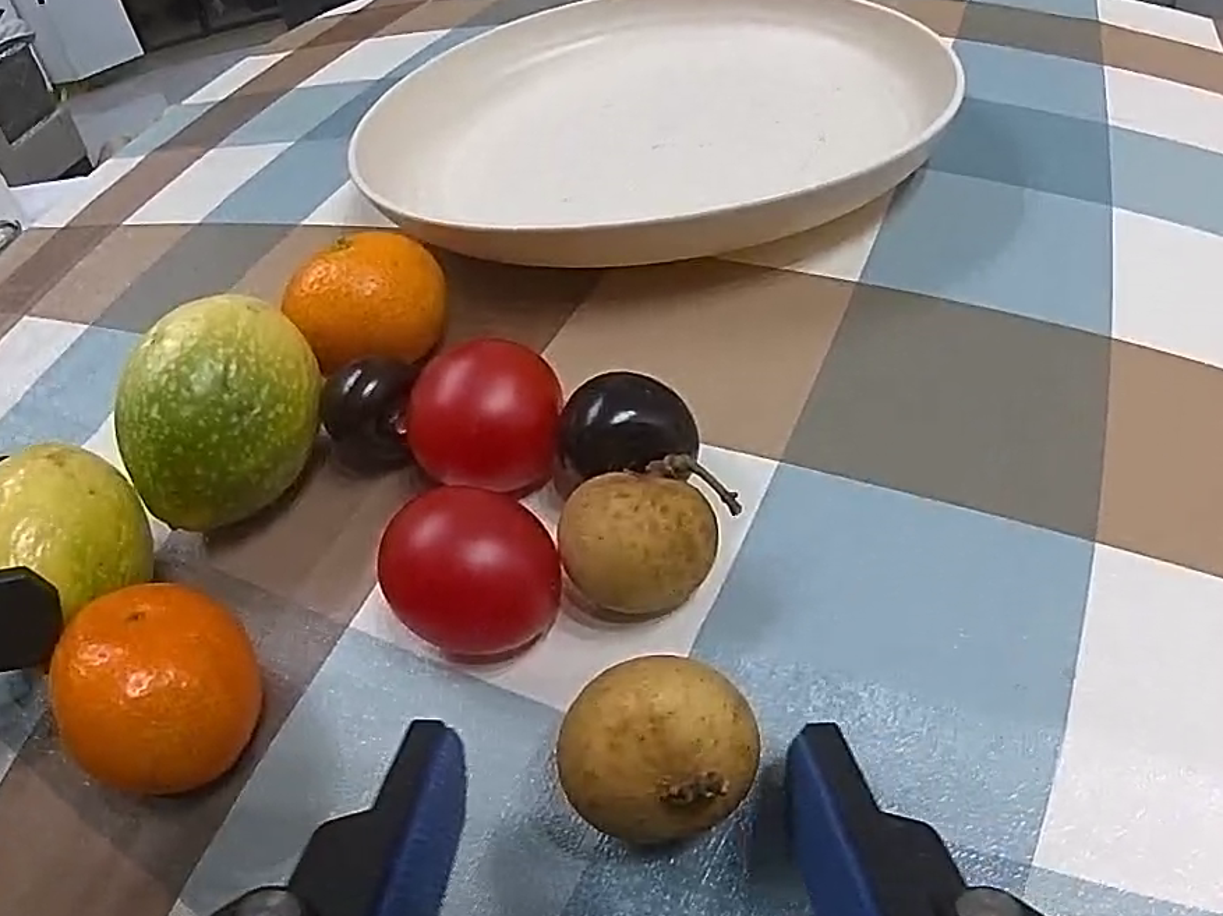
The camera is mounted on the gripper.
Operator: Say how far the orange at pixel [158, 679] is from the cream plate at pixel [685, 119]. (Unit: centimetres) Round it. Tell me briefly.
Robot: I get 24 cm.
Operator: nearer the camera? the cream plate or the orange at pixel [158, 679]
Tell me briefly.
Robot: It's the orange.
Operator: Give your best guess for how wide the small brown fruit at pixel [661, 742] is. (Unit: centimetres) Round it. Tell me briefly.
Robot: 3 cm, roughly.
Operator: How much distance separates the camera from the small brown fruit at pixel [661, 742]? (Unit: centimetres) Round it. Tell me briefly.
Robot: Roughly 11 cm from the viewpoint.
